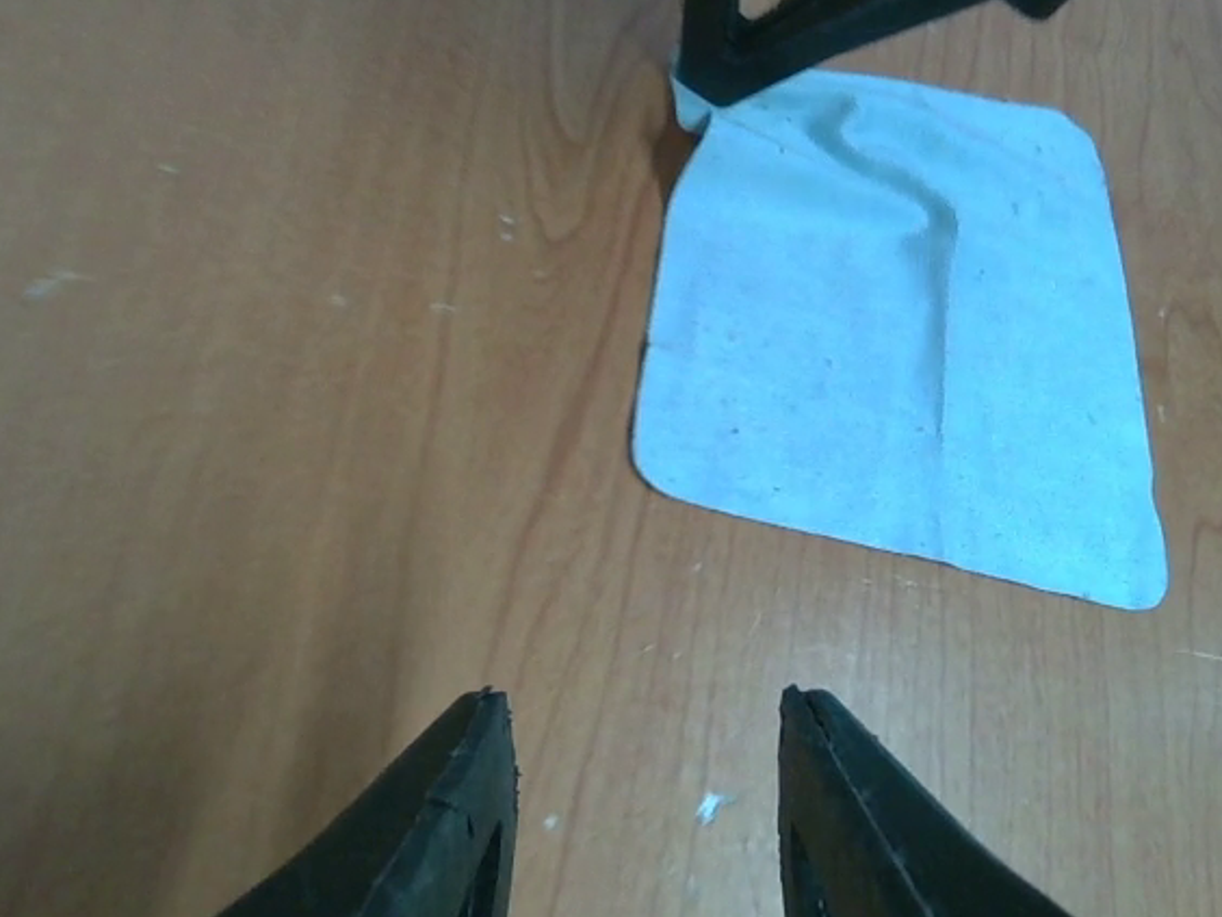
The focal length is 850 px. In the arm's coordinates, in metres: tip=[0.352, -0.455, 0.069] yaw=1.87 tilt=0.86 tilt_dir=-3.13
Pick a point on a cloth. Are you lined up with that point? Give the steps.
Cloth: at (902, 326)
Spot straight below the gripper: (544, 755)
Offset right in the image ≈ 0.082 m
Offset up in the image ≈ 0.095 m
Image right, in the arm's axes = (cos(yaw), sin(yaw)) = (cos(1.87), sin(1.87)) = (-0.295, 0.956)
Image up, in the arm's axes = (-sin(yaw), cos(yaw)) = (-0.956, -0.295)
Move = offset right * image right + offset up * image up = 0.082 * (-0.295, 0.956) + 0.095 * (-0.956, -0.295) = (-0.115, 0.050) m
Goal = tip + move = (0.352, -0.455) + (-0.115, 0.050) = (0.237, -0.405) m
Length of the move = sqrt((-0.115)^2 + 0.050^2) = 0.125 m
Lined up (within 0.02 m)? 0.125 >= 0.02, so no
